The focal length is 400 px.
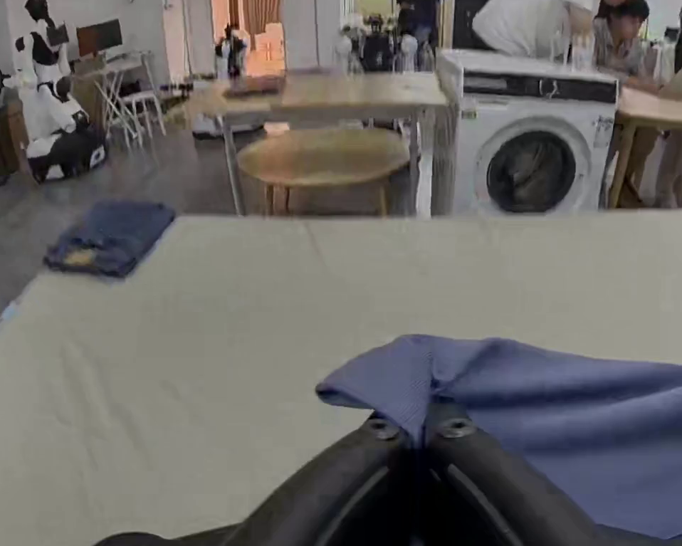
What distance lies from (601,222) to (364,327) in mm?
652

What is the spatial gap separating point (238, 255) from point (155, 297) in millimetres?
191

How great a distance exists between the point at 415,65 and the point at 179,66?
4.320m

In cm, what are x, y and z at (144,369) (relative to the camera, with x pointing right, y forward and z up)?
(-29.7, 56.4, -14.9)

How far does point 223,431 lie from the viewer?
481 millimetres

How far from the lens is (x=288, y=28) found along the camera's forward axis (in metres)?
5.213

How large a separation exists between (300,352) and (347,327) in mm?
84

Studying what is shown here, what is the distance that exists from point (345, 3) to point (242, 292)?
6220 mm

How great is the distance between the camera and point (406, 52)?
2.332m

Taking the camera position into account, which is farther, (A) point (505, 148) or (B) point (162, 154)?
(B) point (162, 154)

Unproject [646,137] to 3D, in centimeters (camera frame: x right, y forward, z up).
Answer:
(168.7, 172.0, 72.4)

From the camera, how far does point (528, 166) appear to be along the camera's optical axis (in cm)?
132.1

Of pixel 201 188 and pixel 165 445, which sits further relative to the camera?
pixel 201 188

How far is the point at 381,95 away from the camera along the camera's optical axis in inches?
51.55

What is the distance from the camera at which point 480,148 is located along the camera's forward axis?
1.255 metres

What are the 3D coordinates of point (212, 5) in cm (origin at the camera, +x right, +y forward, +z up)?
(-208.1, 500.0, 385.2)

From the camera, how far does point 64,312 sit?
0.666 metres

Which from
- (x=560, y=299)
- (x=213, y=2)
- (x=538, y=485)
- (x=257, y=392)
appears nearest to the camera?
(x=538, y=485)

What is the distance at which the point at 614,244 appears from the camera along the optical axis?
747 mm

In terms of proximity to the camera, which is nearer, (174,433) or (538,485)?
(538,485)

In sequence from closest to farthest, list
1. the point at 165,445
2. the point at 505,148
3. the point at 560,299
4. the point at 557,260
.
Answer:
the point at 165,445 → the point at 560,299 → the point at 557,260 → the point at 505,148

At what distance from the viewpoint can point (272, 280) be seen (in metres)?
0.740

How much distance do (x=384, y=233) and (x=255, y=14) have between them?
19.936 feet
